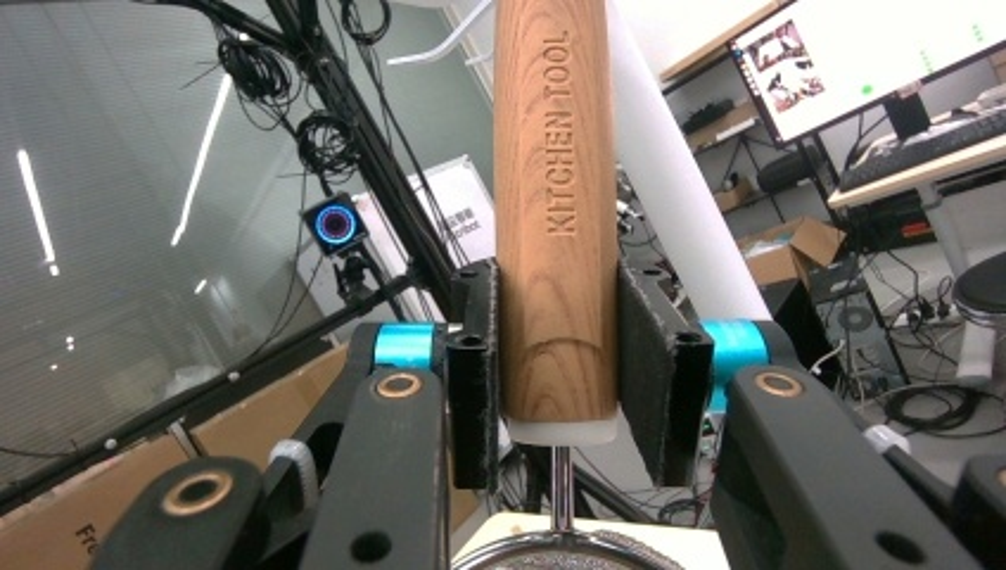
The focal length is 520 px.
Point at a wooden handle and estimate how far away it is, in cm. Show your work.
Pixel: (554, 214)
Endpoints: (497, 213), (613, 210)
Size in pixels = sqrt((613 - 497)^2 + (213 - 210)^2) = 116 px
True size: about 2.4 cm
Depth = focal length * true size / size in pixels = 520 * 2.4 / 116 = 10.8 cm
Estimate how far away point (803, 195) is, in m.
2.688
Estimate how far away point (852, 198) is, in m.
1.252
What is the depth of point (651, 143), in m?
0.148
